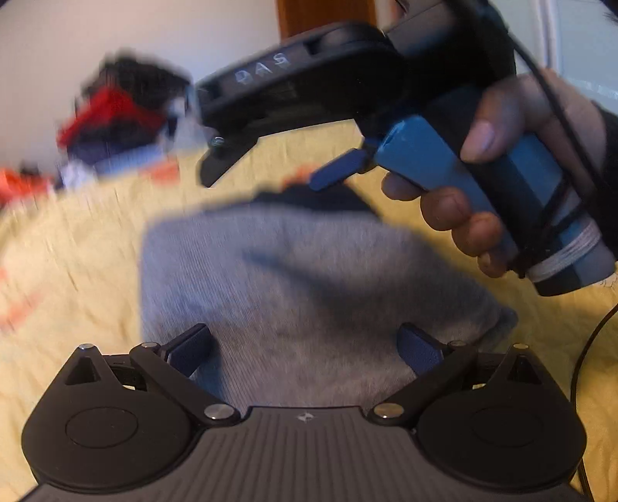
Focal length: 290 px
(1) What's the length of the vector from the folded grey-and-navy garment at (294,277) to pixel (154,96) (centimetres)?
Solution: 185.1
(2) From where the camera sits, does pixel (259,315) lie nearer than pixel (536,215)?
Solution: nope
(3) is the folded grey-and-navy garment at (294,277) behind pixel (196,232) depth-wise
Solution: nope
(4) How far back from pixel (451,318) is pixel (239,280) along the optical axis (centimetres)?
Solution: 2.5
